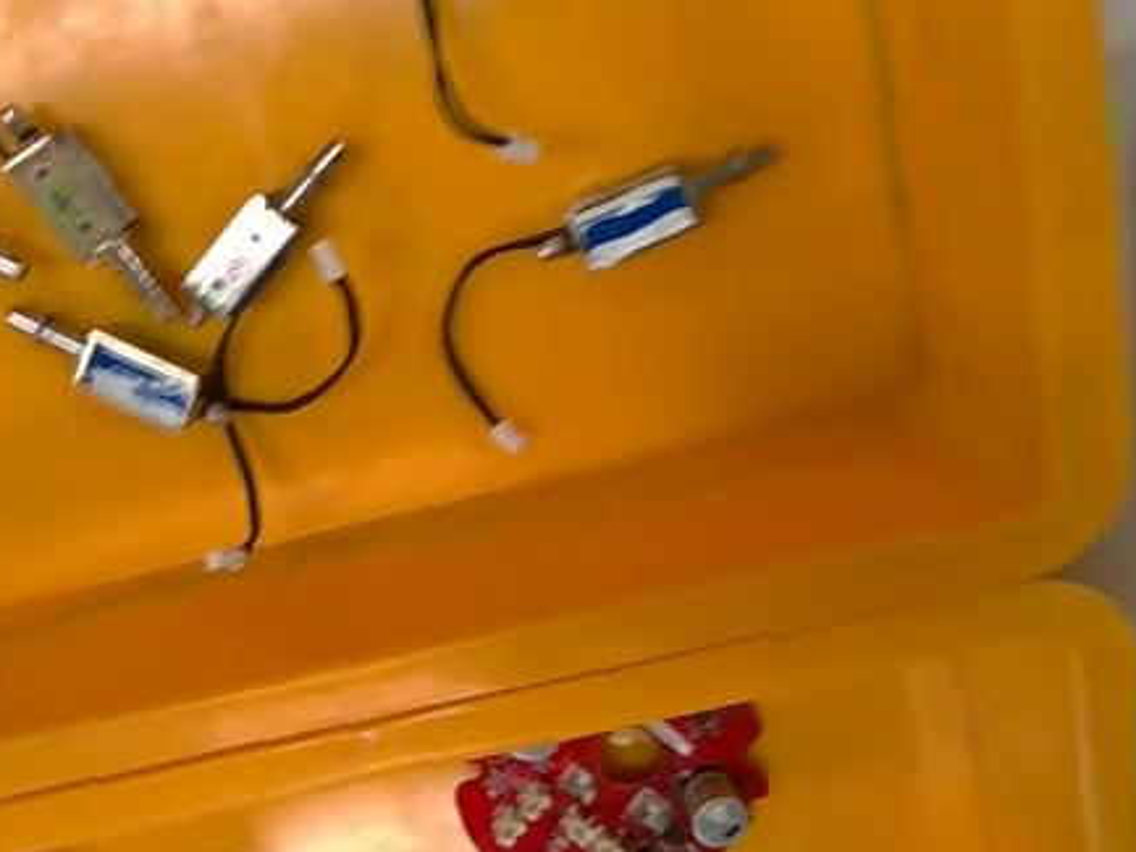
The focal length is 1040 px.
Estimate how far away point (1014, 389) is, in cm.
22.1
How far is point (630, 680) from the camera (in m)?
0.230
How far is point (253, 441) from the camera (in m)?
0.279
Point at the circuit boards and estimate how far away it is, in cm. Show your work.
Pixel: (612, 806)
Edges: (478, 849), (766, 789)
Span in the image = √((766 - 478)² + (849 - 789)²) = 294 px
Real span ≈ 8.8 cm
Distance = focal length × real span / span in the image = 1040 × 8.8 / 294 = 31.1 cm
